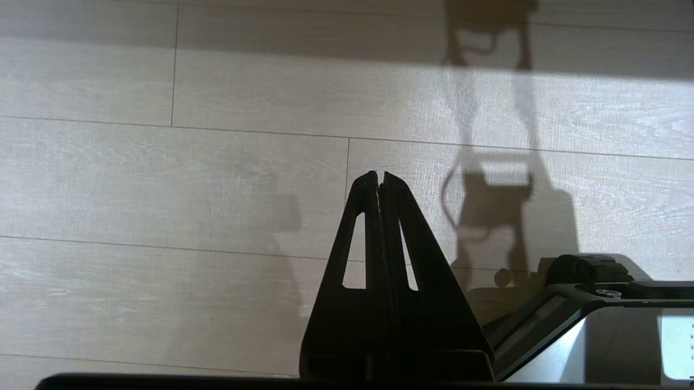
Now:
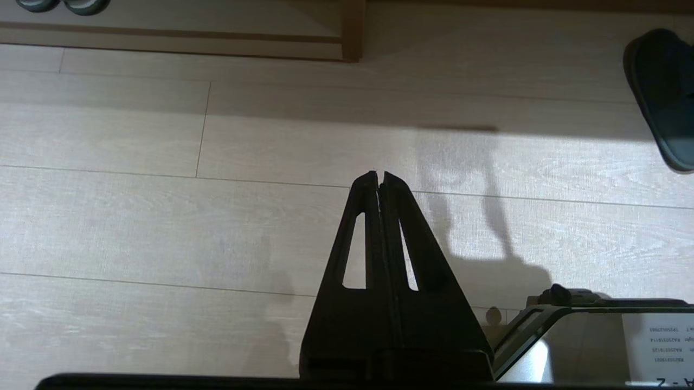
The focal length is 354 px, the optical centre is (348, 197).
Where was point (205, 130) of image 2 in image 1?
[178, 68]
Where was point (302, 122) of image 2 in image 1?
[293, 57]
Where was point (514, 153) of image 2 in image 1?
[541, 97]
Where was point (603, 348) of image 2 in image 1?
[635, 343]
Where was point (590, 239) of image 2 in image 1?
[616, 197]
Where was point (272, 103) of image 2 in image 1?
[255, 33]
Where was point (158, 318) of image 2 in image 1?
[146, 280]
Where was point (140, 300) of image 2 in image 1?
[125, 262]
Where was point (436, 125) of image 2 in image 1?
[452, 62]
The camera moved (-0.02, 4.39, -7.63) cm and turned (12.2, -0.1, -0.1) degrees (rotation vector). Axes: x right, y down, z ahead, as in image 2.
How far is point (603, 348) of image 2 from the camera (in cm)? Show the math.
In image 1: (635, 343)
Lens distortion: small
With the camera's turn undone = (635, 343) rotated by (-12.2, 0.1, 0.1) degrees = (671, 442)
Disparity in y = 442 - 348 = 94 px
Pixels from centre = 442 - 197 = 245 px
Depth = (focal length * move down - pixels from centre * move ahead) / disparity = (354 * 4.39 - 245 * (-7.63)) / 94 = (1554.06 - (-1869.35)) / 94 = 3423.41 / 94 = 36.4 cm
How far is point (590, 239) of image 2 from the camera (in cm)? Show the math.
In image 1: (616, 197)
Lens distortion: small
With the camera's turn undone = (616, 197) rotated by (-12.2, 0.1, 0.1) degrees = (623, 274)
Disparity in y = 274 - 239 = 35 px
Pixels from centre = 274 - 197 = 77 px
Depth = (focal length * move down - pixels from centre * move ahead) / disparity = (354 * 4.39 - 77 * (-7.63)) / 35 = (1554.06 - (-587.51)) / 35 = 2141.57 / 35 = 61.2 cm
